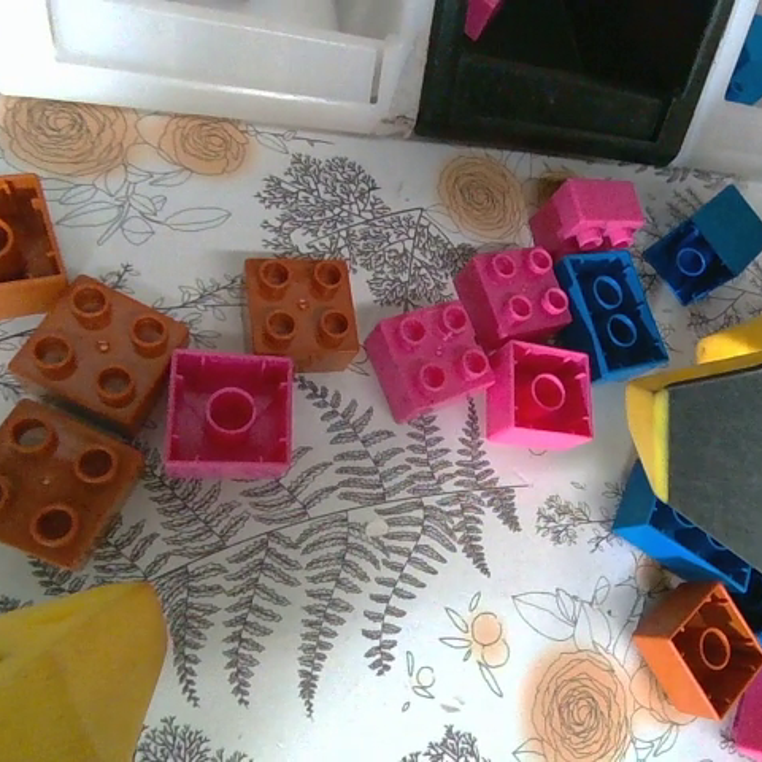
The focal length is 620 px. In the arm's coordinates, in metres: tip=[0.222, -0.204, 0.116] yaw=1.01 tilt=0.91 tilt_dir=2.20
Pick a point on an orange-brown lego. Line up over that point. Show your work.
Orange-brown lego: pixel (2, 257)
Spot straight below the gripper: (319, 617)
Error right in the picture ≈ -0.091 m
Error up in the picture ≈ 0.085 m
Picture right, in the arm's axes = (cos(yaw), sin(yaw)) = (cos(1.01), sin(1.01)) = (0.532, 0.847)
Picture up, in the arm's axes = (-sin(yaw), cos(yaw)) = (-0.847, 0.532)
Move = error right · picture right + error up · picture up = -0.091 · (0.532, 0.847) + 0.085 · (-0.847, 0.532) = (-0.120, -0.032) m
Target = tip + move = (0.222, -0.204) + (-0.120, -0.032) = (0.102, -0.236) m
Length of the move = √((-0.120)² + (-0.032)²) = 0.124 m
Lined up to begin with (within 0.02 m)? 0.124 ≥ 0.02, so no
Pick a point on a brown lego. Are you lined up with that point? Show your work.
Brown lego: pixel (97, 353)
Spot straight below the gripper: (319, 617)
Error right in the picture ≈ -0.066 m
Error up in the picture ≈ 0.065 m
Picture right, in the arm's axes = (cos(yaw), sin(yaw)) = (cos(1.01), sin(1.01)) = (0.532, 0.847)
Picture up, in the arm's axes = (-sin(yaw), cos(yaw)) = (-0.847, 0.532)
Move = error right · picture right + error up · picture up = -0.066 · (0.532, 0.847) + 0.065 · (-0.847, 0.532) = (-0.090, -0.021) m
Target = tip + move = (0.222, -0.204) + (-0.090, -0.021) = (0.132, -0.225) m
Length of the move = √((-0.090)² + (-0.021)²) = 0.092 m
Lined up (within 0.02 m)? 0.092 ≥ 0.02, so no
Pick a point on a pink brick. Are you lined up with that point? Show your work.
Pink brick: pixel (227, 411)
Spot straight below the gripper: (319, 617)
Error right in the picture ≈ -0.032 m
Error up in the picture ≈ 0.053 m
Picture right, in the arm's axes = (cos(yaw), sin(yaw)) = (cos(1.01), sin(1.01)) = (0.532, 0.847)
Picture up, in the arm's axes = (-sin(yaw), cos(yaw)) = (-0.847, 0.532)
Move = error right · picture right + error up · picture up = -0.032 · (0.532, 0.847) + 0.053 · (-0.847, 0.532) = (-0.062, 0.001) m
Target = tip + move = (0.222, -0.204) + (-0.062, 0.001) = (0.160, -0.203) m
Length of the move = √((-0.062)² + 0.001²) = 0.062 m
Lined up (within 0.02 m)? 0.062 ≥ 0.02, so no
